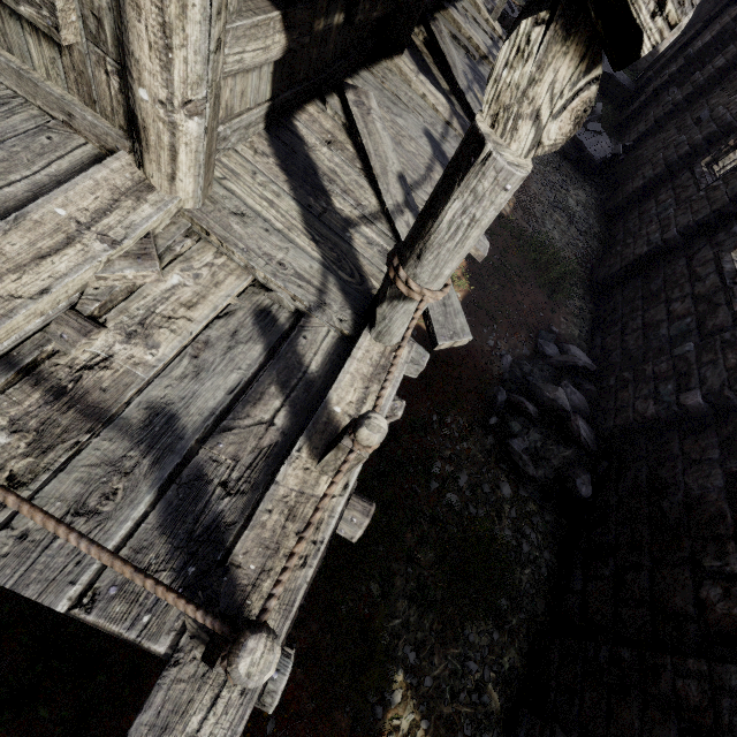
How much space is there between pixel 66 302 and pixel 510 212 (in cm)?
1059

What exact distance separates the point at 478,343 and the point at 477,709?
554 centimetres

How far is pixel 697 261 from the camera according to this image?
7953mm

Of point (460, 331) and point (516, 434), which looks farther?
point (516, 434)

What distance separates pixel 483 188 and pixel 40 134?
298 centimetres

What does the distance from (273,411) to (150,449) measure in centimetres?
79

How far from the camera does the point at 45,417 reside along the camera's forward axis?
82.4 inches

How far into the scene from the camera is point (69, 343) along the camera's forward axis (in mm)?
2242

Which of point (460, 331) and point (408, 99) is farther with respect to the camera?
point (408, 99)

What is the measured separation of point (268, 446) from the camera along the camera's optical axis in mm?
2547

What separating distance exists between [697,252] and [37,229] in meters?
11.1

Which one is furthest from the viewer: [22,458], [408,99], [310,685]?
[408,99]

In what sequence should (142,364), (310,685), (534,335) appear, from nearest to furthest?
(142,364) → (310,685) → (534,335)

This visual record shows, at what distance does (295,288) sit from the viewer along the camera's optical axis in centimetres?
307

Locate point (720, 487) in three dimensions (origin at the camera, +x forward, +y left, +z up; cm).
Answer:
(483, -461, -156)

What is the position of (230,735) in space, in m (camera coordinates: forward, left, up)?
(1.79, 0.67, -1.79)

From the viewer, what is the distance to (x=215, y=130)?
2576mm

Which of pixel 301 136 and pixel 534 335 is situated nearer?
pixel 301 136

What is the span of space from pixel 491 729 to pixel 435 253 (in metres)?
5.65

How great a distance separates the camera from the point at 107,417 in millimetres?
2225

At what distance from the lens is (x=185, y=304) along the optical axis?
2729 mm

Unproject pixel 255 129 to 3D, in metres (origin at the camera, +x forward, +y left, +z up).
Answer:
(3.55, 1.09, 2.30)

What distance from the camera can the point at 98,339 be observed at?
2.37 metres
